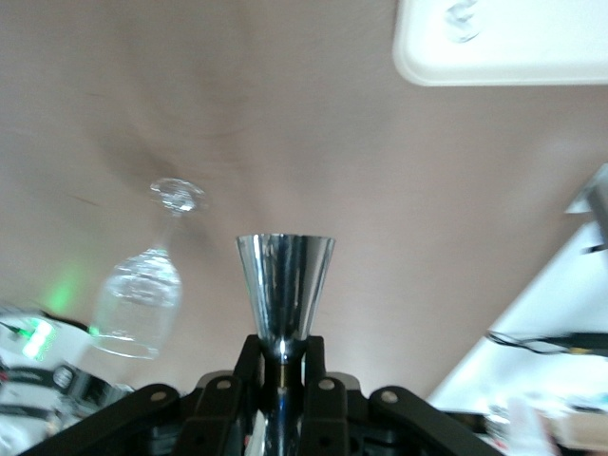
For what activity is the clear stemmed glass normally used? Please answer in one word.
Drinking
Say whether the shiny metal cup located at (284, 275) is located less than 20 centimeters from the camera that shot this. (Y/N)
Y
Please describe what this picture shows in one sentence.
A black robotic gripper holds a shiny metal jigger above a brownish surface, with a clear wine glass lying to the left, a white tray at the upper right and a green light glowing at the left edge.
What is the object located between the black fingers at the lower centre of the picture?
It is a shiny metal jigger.
